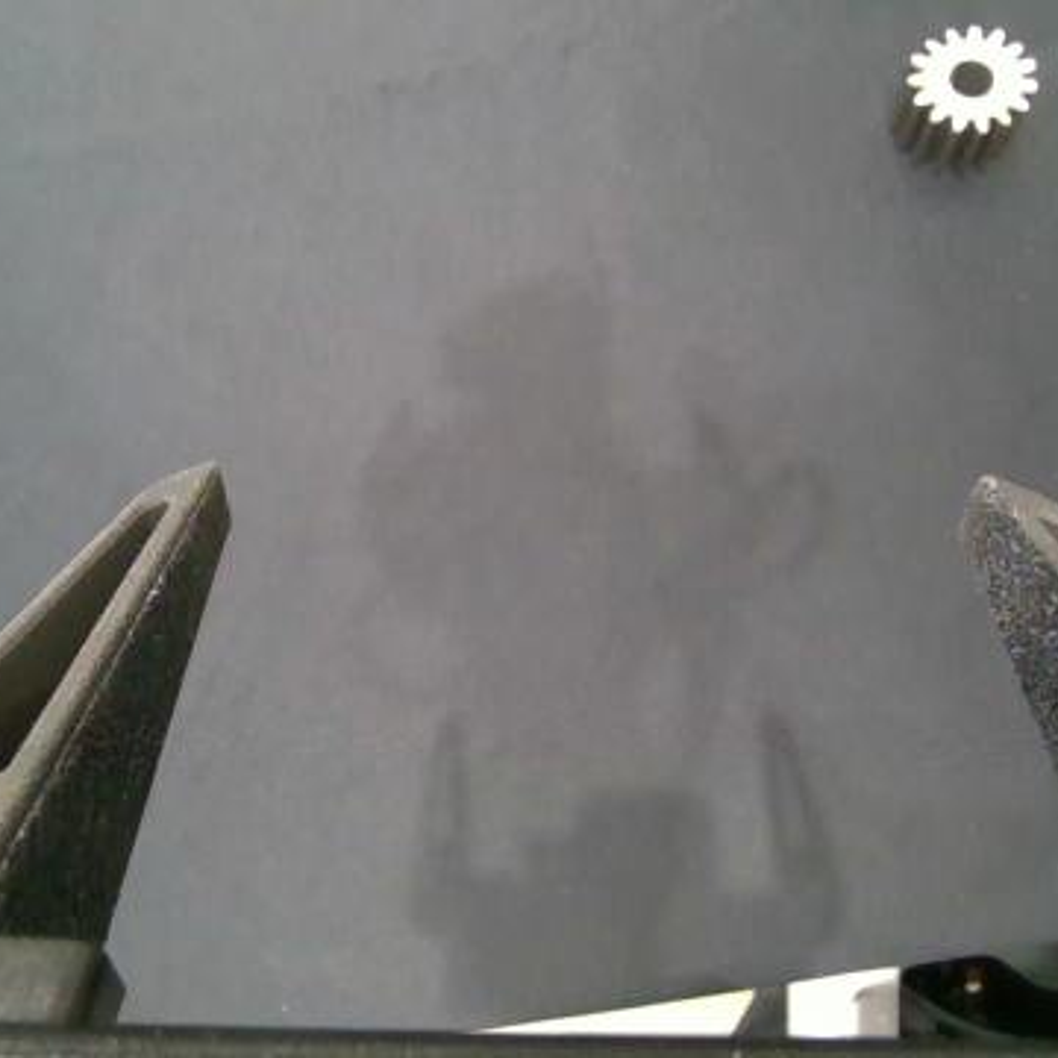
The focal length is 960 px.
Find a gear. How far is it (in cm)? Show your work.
Location: (971, 83)
Edge pixels: (905, 79), (1020, 115)
Size in the image = sqrt((1020 - 905)^2 + (115 - 79)^2) = 121 px
Real size: about 4.1 cm
Distance = focal length * real size / size in the image = 960 * 4.1 / 121 = 32.5 cm
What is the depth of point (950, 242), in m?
0.347
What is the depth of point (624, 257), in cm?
35.9
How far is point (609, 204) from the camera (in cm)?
36.5
